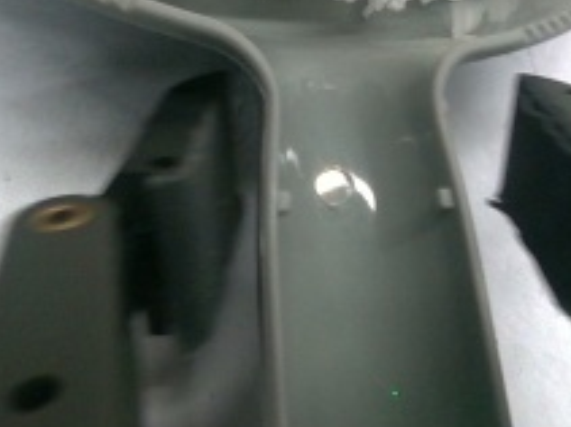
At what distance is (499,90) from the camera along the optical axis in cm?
12.2

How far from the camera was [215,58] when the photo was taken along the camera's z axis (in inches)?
4.21

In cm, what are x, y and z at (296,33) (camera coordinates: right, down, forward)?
(0.2, -3.3, 10.6)

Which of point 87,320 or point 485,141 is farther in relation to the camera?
point 485,141

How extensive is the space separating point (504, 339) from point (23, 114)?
0.321 ft

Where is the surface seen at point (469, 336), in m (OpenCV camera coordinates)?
(0.025, 0.016, 0.078)

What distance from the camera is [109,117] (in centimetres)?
10.8

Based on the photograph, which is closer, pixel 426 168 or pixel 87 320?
pixel 87 320

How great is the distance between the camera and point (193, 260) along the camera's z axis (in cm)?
7.3

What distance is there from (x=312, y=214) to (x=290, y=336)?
0.058ft

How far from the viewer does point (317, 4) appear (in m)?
0.110

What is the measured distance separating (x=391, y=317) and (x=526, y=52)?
0.077 metres

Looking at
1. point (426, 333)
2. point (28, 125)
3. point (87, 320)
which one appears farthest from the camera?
point (28, 125)

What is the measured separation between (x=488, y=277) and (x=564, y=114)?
45 mm

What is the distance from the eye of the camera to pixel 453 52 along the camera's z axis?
0.093 meters

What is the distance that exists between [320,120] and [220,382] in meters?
0.046

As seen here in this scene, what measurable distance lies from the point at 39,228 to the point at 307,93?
46 millimetres

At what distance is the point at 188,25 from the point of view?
0.083 meters

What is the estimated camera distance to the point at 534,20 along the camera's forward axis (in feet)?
0.327

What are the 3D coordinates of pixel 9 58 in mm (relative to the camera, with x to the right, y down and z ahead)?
(-49, -28, 107)

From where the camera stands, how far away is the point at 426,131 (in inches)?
3.49

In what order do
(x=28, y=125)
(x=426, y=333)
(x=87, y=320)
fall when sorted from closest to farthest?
1. (x=87, y=320)
2. (x=426, y=333)
3. (x=28, y=125)

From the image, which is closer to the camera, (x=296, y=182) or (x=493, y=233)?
(x=296, y=182)
